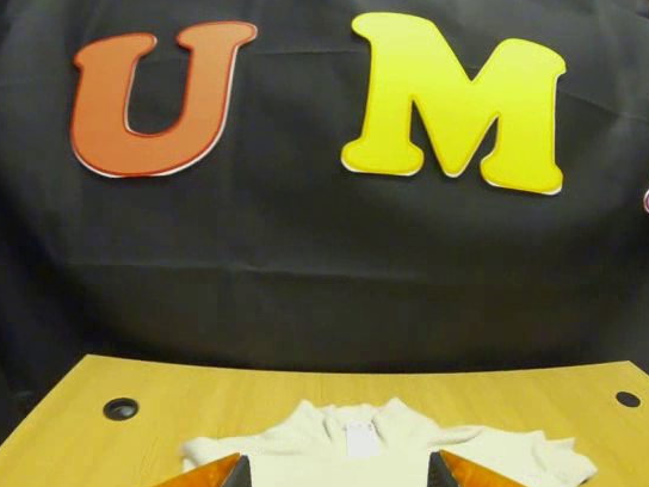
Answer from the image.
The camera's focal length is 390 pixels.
Depth reading at pixel (593, 50)? In cm, please. Answer in JSON.
=> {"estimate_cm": 50}
What is the distance between the camera and pixel (616, 275)? In cm, please. Answer in JSON.
=> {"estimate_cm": 64}
Give the depth of pixel (352, 18) relative to the camera. In cm, please. Answer in JSON.
=> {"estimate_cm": 49}
How far back from the lens is pixel (185, 258)? In cm, please. Answer in JSON.
=> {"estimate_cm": 59}
What is the distance between the camera and pixel (481, 105)? In cm, please. Answer in JSON.
=> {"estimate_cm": 53}
If I'm looking through this camera, how far away is pixel (498, 359)? In cm, please. Answer in JSON.
=> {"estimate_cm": 67}
Where along the depth axis is pixel (140, 338), counting from the camera? In cm, please. Answer in JSON.
=> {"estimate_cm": 61}
how far apart pixel (140, 338) and pixel (616, 275)
In cm, please. Answer in JSON.
=> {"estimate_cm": 96}
